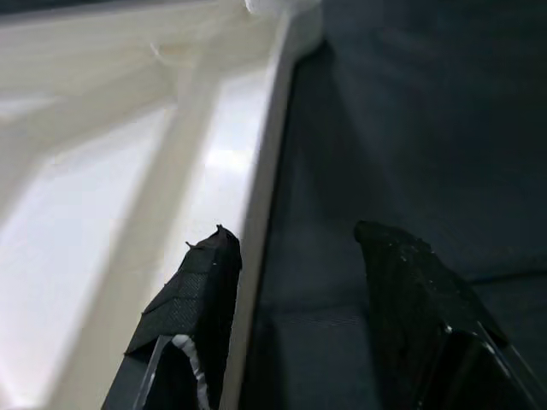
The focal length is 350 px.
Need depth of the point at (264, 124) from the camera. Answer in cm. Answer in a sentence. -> In this image, the depth of the point at (264, 124) is roughly 16 centimetres.
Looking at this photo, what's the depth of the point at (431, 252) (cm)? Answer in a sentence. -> Relative to the camera, the point at (431, 252) sits at a depth of 8 centimetres.
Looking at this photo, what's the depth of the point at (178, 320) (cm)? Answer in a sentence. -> The point at (178, 320) lies at roughly 6 centimetres from the camera.
